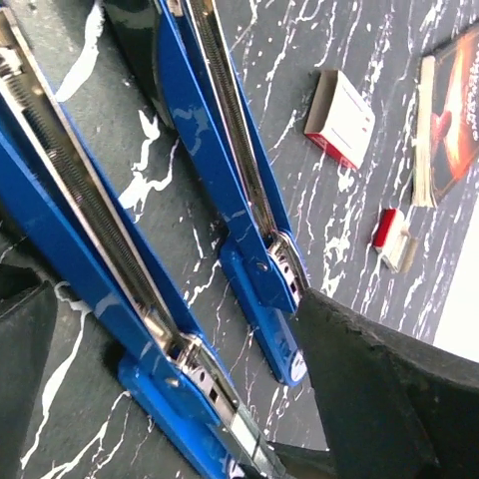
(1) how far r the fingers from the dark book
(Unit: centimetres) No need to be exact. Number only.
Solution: 44
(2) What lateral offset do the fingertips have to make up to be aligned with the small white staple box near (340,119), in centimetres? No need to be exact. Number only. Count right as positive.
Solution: +10
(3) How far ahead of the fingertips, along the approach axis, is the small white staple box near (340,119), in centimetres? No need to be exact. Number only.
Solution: 14
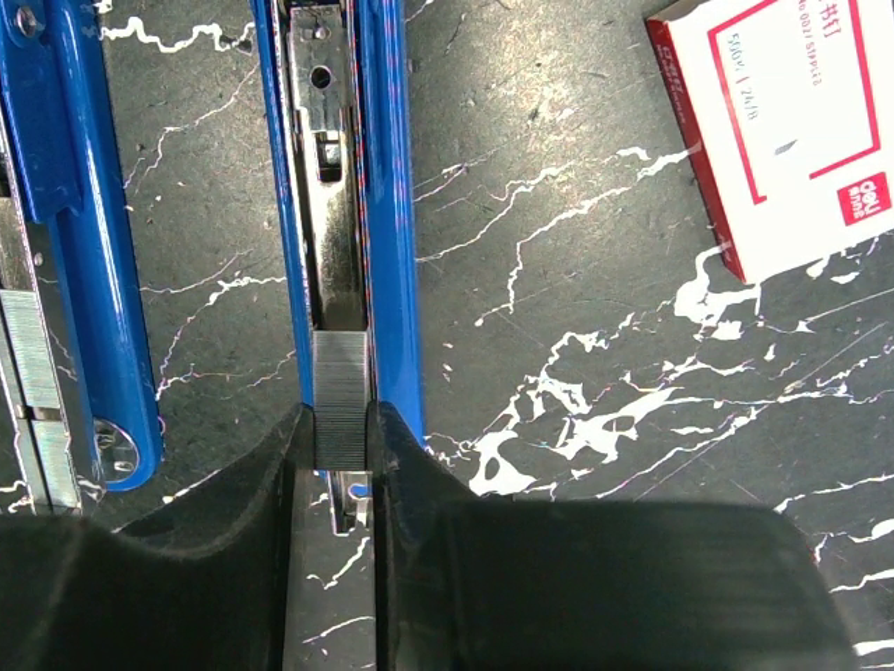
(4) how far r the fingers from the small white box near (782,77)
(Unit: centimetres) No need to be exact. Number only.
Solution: 12
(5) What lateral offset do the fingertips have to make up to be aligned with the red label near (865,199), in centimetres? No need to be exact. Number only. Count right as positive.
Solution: +12
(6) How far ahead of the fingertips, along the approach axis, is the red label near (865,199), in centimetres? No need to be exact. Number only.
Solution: 3
